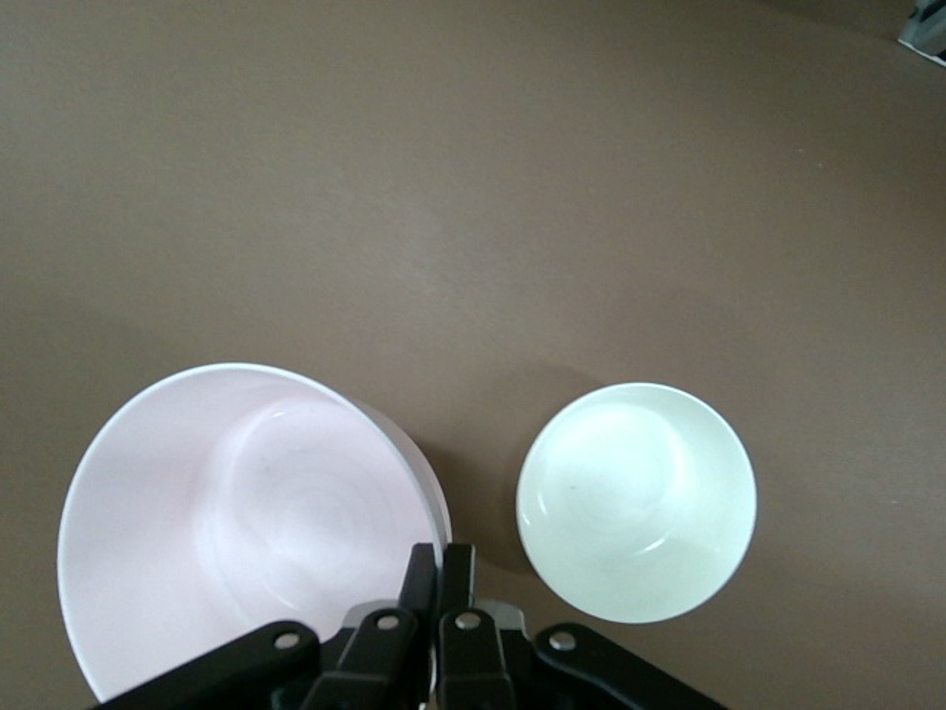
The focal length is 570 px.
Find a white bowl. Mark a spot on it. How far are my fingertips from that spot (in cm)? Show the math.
Where the fingertips would meet: pixel (441, 578), depth ≈ 16.4 cm
White bowl: pixel (636, 496), depth ≈ 31.3 cm
Forward = object depth − fingertip depth = 31.3 − 16.4 = 14.9 cm
Right of the fingertips ≈ 9.7 cm
Down from the fingertips ≈ 1.1 cm
Straight-line distance = √(forward² + right² + down²) = √(14.9² + 9.7² + 1.1²) = 17.8 cm
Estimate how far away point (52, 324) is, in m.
0.31
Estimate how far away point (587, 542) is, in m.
0.31
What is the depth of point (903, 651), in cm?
32.9
